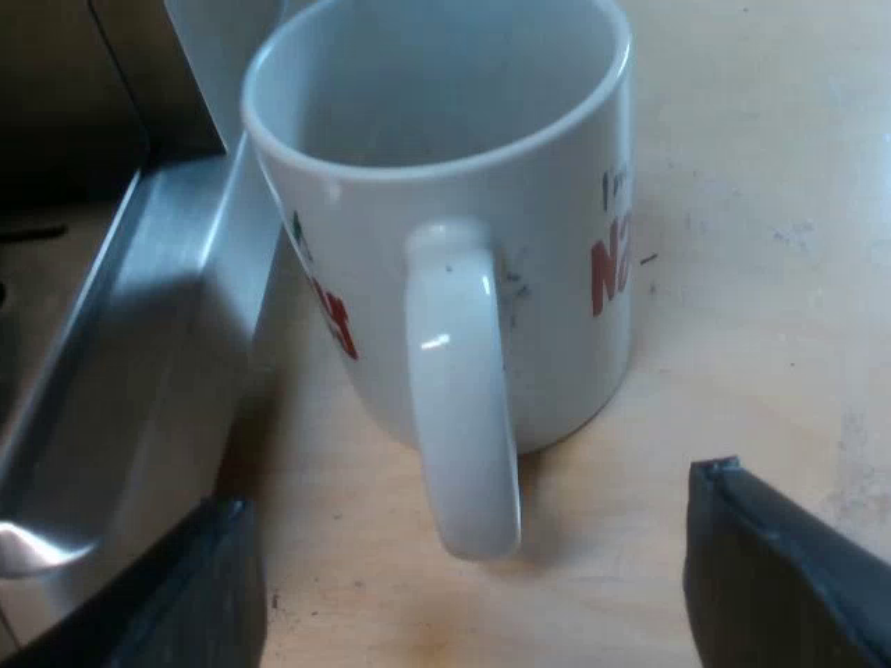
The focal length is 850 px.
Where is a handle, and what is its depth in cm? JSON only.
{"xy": [467, 404], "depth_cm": 14.8}
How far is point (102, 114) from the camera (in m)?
0.233
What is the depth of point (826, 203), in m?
0.269
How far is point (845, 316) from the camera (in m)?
0.238
